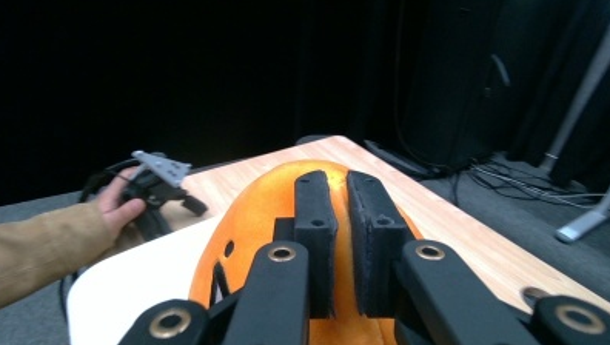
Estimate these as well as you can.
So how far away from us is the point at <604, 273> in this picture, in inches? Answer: 55.6 inches.
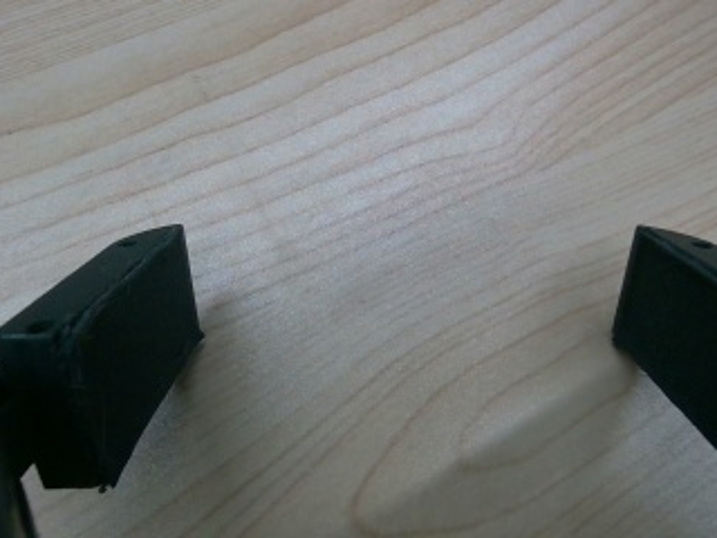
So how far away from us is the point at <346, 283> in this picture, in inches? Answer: 4.2 inches.
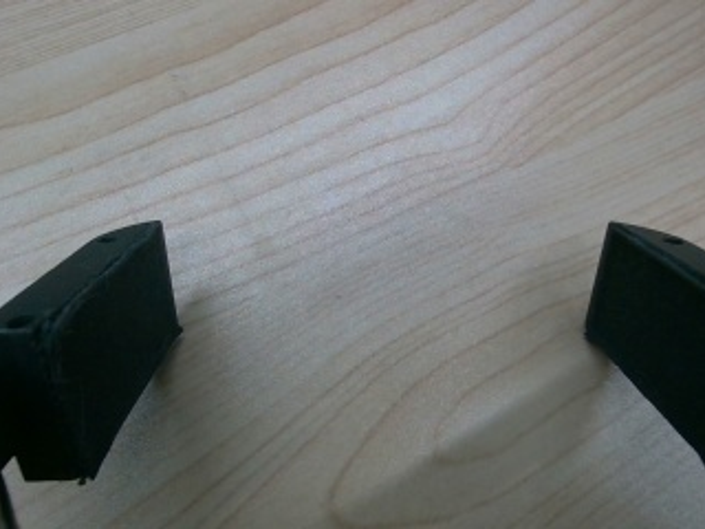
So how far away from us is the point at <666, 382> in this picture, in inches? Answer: 2.9 inches.
